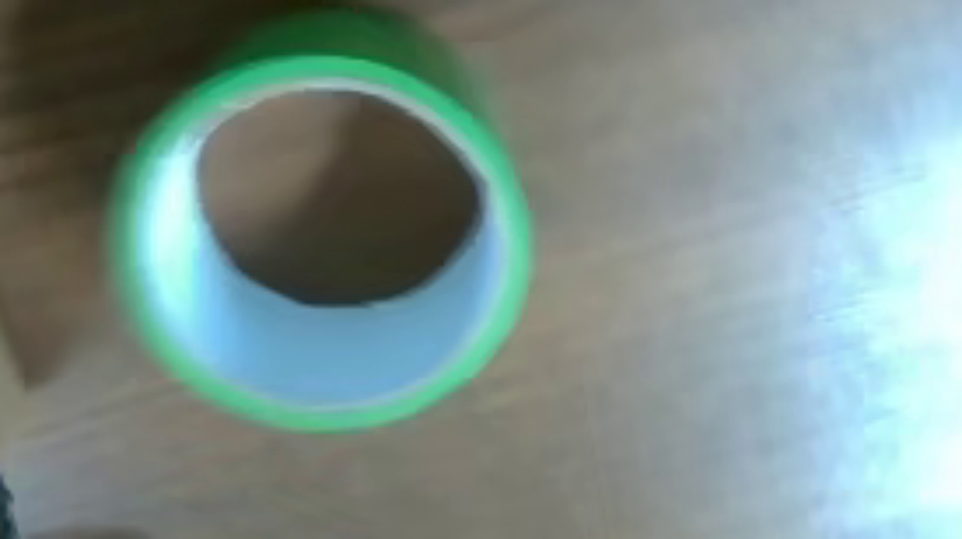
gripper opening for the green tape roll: 9 centimeters.
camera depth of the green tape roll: 28 centimeters.
